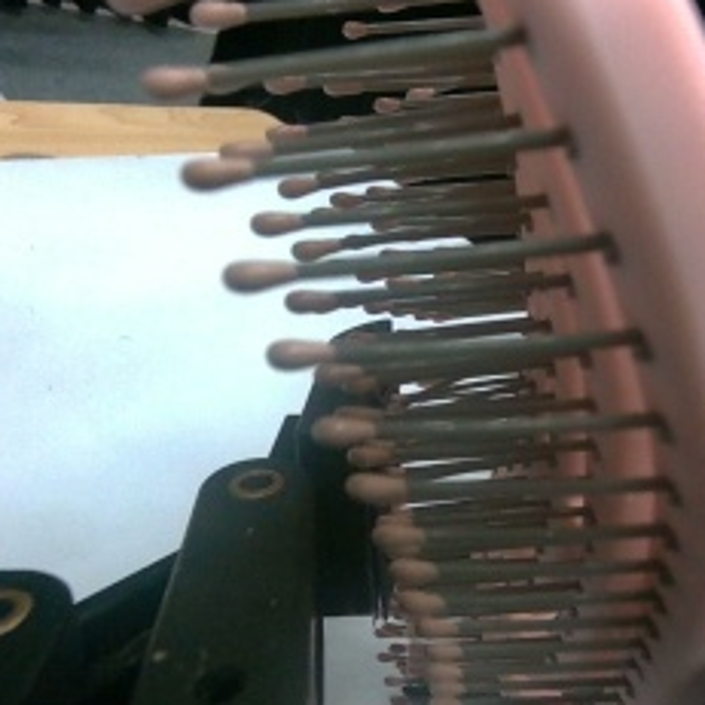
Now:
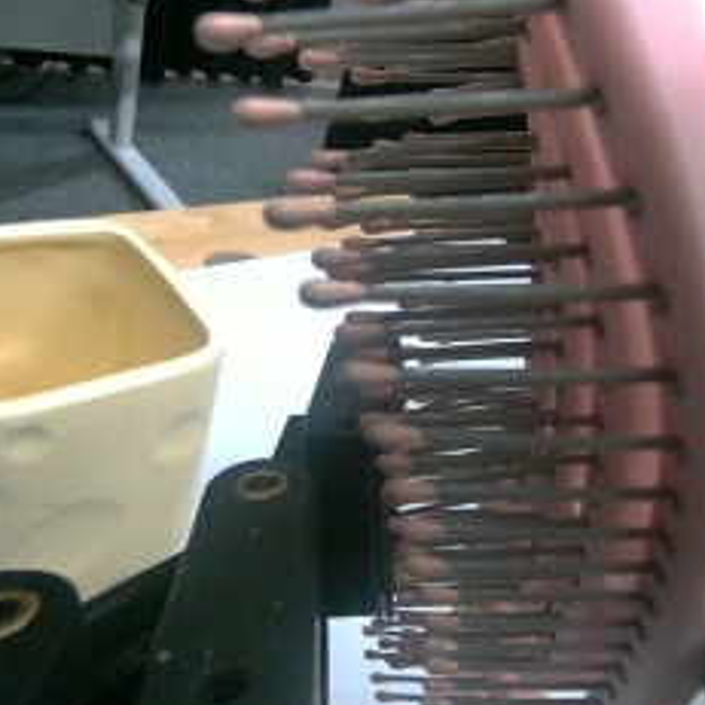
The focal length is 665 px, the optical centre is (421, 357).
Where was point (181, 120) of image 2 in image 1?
[48, 53]
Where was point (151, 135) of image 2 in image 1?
[9, 66]
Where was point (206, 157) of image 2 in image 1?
[75, 95]
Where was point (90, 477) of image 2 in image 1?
out of view
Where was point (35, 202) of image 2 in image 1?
out of view
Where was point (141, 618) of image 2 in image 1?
on the gripper
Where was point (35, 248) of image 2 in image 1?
out of view
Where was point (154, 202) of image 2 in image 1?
hidden
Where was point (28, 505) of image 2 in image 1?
out of view
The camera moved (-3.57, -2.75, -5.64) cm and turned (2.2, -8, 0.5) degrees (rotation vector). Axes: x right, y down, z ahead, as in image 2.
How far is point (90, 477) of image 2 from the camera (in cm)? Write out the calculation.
Match in image 1: out of view, so can't triangulate
Depth by eye ≈ 19.1 cm
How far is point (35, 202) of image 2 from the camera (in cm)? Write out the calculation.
Match in image 1: out of view, so can't triangulate
Depth by eye ≈ 143.2 cm
